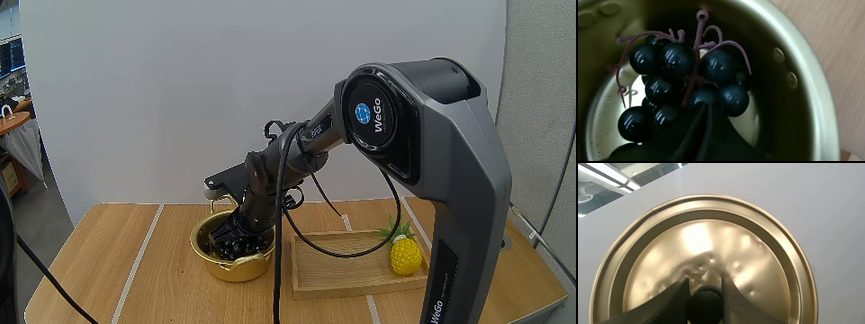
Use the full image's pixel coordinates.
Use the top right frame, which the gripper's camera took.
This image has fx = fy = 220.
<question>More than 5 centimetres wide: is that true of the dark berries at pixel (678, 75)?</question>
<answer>No.</answer>
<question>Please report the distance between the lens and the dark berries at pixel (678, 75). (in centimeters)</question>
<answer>Approximately 12.7 centimetres.</answer>
